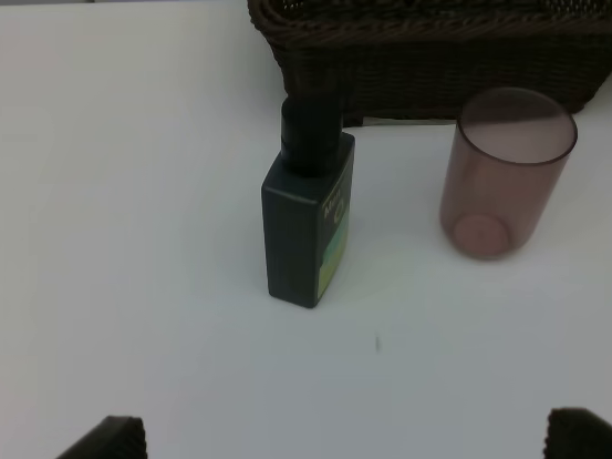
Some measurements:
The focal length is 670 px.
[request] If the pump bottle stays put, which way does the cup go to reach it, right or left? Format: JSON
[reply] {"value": "left"}
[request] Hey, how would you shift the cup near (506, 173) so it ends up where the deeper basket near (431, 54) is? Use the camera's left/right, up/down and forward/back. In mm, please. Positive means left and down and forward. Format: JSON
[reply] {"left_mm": 29, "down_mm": -94, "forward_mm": 88}
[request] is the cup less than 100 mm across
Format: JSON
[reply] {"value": true}
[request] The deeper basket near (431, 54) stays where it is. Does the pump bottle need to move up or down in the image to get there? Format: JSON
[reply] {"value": "up"}
